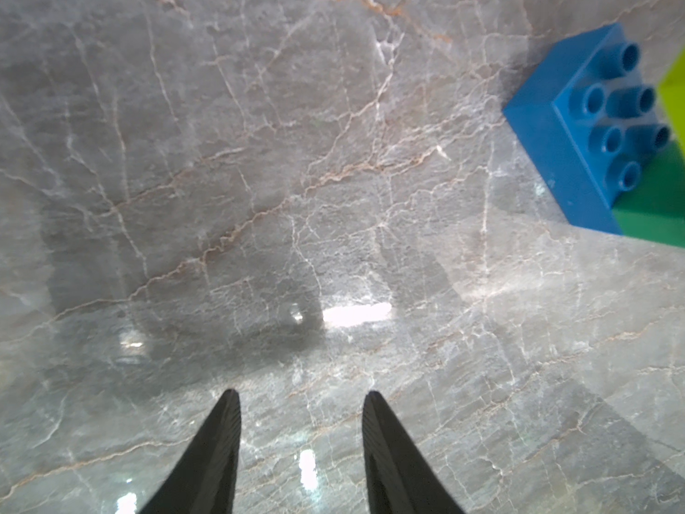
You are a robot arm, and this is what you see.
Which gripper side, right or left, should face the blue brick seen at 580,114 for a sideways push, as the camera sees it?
right

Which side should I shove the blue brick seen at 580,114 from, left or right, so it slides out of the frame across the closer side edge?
left

